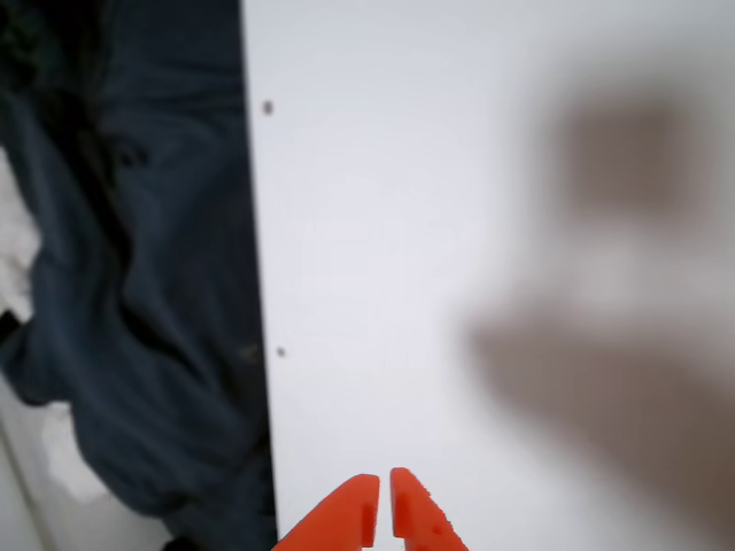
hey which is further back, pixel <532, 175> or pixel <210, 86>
Pixel <210, 86>.
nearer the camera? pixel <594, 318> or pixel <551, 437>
Pixel <594, 318>.
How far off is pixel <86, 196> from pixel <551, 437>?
510mm.
